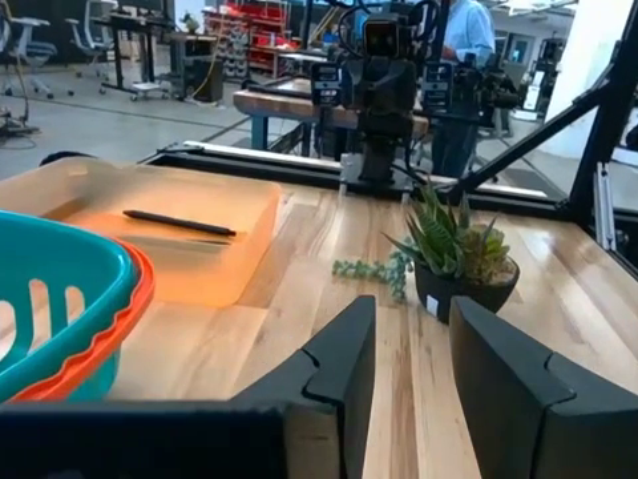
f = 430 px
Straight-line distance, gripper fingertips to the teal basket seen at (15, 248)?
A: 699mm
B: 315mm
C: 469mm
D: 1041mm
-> B
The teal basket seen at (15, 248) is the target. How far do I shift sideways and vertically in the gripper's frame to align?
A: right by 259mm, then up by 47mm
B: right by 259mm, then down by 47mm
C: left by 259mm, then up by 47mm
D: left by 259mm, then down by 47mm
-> D
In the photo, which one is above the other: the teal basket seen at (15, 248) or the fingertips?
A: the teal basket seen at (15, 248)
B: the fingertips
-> A
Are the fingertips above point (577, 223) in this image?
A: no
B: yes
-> A
